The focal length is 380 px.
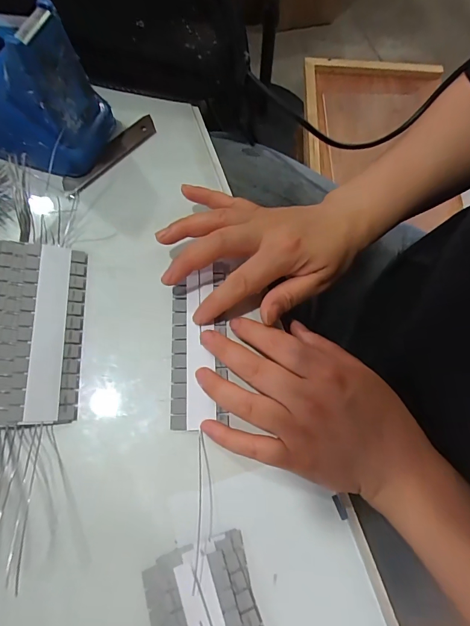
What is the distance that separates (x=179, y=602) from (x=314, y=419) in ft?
0.427

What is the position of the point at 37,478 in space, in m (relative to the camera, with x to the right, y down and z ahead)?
(-0.129, 0.108, 0.247)

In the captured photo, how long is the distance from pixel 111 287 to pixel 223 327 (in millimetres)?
91

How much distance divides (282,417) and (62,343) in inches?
6.30

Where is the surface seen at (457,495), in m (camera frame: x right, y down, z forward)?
(0.135, 0.111, 0.231)

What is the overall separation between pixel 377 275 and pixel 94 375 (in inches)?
12.57

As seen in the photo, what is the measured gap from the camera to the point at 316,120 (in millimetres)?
770

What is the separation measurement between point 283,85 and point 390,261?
1.177 meters

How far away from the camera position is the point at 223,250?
266 mm

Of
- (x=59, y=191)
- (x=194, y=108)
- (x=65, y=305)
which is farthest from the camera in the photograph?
(x=194, y=108)

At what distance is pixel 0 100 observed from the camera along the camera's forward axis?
0.905 ft

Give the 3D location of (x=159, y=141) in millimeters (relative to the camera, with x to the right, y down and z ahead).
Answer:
(-67, -152, 337)

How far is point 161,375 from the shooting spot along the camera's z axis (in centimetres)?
26.9

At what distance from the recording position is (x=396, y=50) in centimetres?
156.6

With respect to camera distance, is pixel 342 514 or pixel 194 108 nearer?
pixel 342 514

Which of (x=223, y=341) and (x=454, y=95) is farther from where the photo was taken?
(x=454, y=95)

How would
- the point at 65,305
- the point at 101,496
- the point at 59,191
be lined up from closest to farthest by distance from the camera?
the point at 101,496 → the point at 65,305 → the point at 59,191

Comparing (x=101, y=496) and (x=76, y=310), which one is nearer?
(x=101, y=496)

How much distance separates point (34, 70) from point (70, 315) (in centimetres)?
16.1

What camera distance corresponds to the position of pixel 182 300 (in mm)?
288

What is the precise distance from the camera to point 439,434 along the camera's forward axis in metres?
0.363

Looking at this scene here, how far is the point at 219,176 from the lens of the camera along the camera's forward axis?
336mm

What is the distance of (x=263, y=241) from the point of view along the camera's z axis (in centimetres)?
26.8
